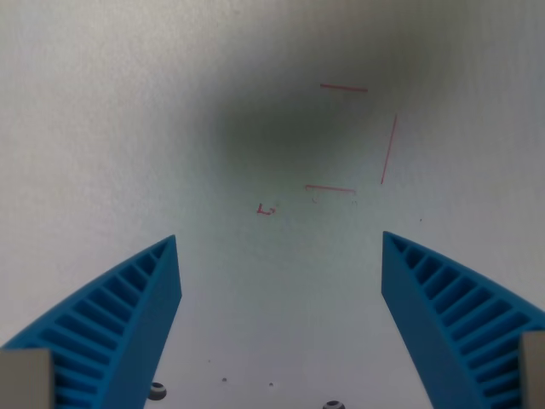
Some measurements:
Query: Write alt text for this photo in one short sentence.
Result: Two blue ribbed gripper fingers hover over a pale surface with a few thin red lines on it.
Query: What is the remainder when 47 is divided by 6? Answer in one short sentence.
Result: The remainder is 5.
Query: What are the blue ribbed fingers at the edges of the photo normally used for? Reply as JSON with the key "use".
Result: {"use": "gripping and picking up objects"}
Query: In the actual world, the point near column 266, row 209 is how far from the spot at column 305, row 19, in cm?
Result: about 12.3 cm
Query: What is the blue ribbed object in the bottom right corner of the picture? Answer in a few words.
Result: A gripper finger
